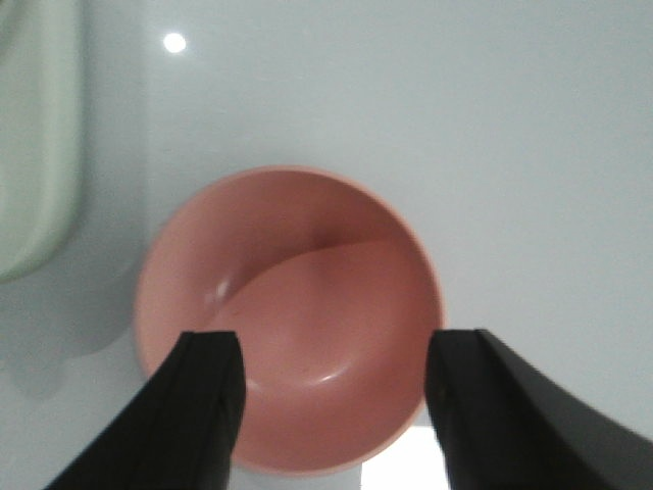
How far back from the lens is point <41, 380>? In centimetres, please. Roughly 25.9 centimetres.
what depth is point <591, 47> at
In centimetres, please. Roughly 28.2 centimetres.
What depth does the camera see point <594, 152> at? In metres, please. 0.276 metres from the camera.
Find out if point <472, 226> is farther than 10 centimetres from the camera yep
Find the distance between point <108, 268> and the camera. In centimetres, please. Close to 26.5 centimetres.
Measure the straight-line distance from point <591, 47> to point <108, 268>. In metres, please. Straight line: 0.291 metres.
